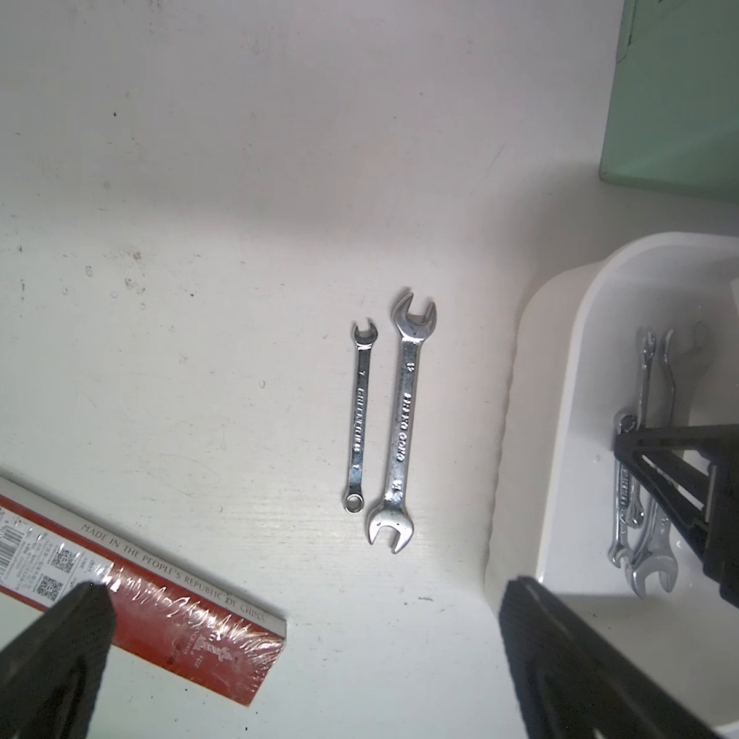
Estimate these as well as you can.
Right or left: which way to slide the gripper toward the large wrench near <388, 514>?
right
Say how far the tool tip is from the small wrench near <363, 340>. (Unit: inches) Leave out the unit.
6.7
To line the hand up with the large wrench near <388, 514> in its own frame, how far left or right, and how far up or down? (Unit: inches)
right: 1.9, then down: 4.3
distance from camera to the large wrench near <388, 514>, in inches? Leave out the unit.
10.3
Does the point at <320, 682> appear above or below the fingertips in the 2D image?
below
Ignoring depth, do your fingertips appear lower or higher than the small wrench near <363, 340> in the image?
lower
